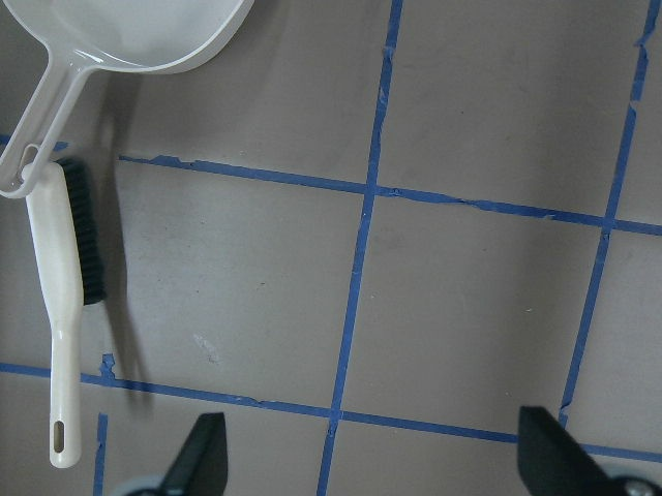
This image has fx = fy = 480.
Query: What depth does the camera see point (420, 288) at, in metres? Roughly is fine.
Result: 0.49 m
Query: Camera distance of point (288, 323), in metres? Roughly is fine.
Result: 0.49 m
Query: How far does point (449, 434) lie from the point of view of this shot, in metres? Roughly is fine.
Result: 0.51 m
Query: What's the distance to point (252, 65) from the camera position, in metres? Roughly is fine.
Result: 0.46 m
